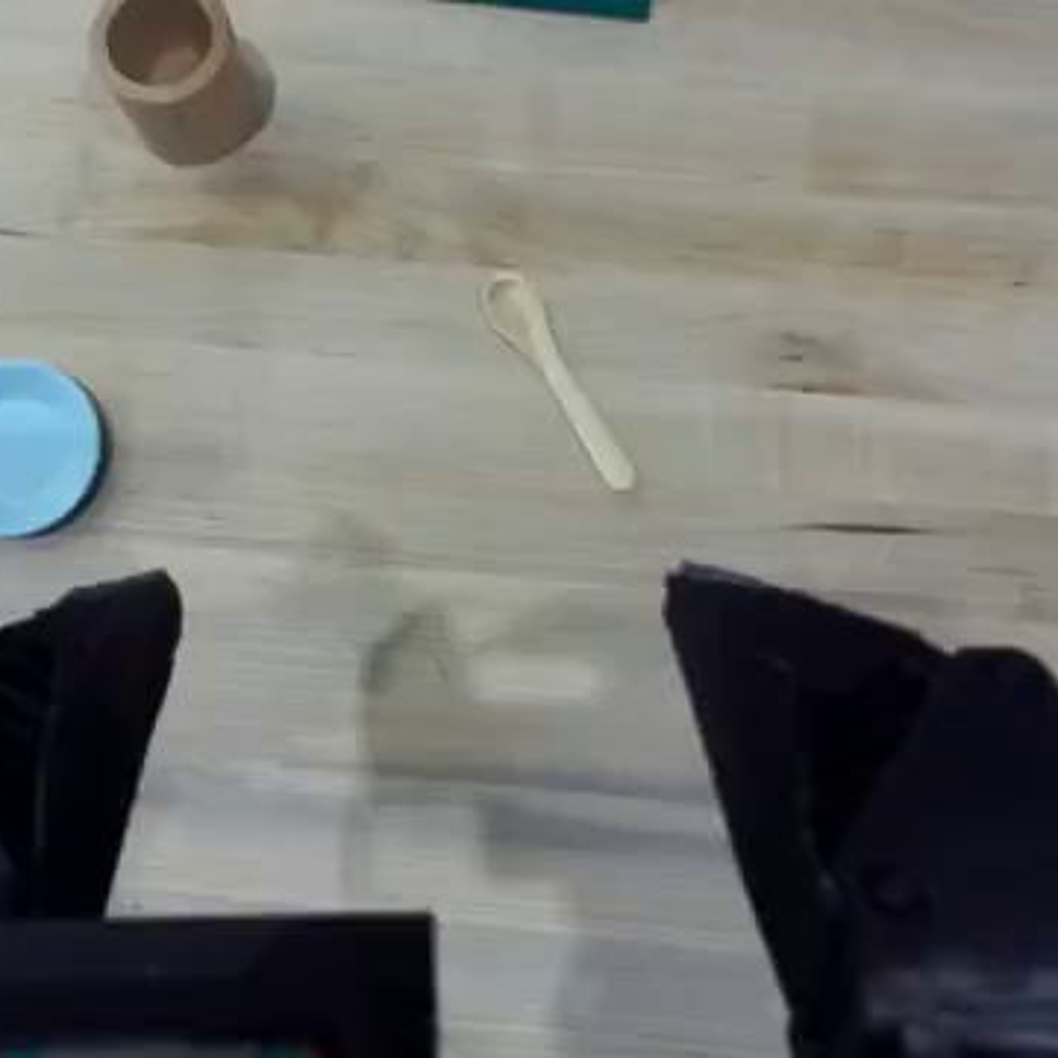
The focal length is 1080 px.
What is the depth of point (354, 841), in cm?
45.1
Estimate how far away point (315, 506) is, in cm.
47.0
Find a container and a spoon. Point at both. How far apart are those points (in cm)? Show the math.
Container: at (177, 72), depth ≈ 47.0 cm
Spoon: at (559, 374), depth ≈ 46.9 cm
Difference in the image plane ≈ 21.3 cm
Depth difference = 47.0 − 46.9 = 0.1 cm
Straight-line distance = √(difference in the image plane² + depth difference²) = √(21.3² + 0.1²) = 21.3 cm
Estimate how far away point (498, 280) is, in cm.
47.7
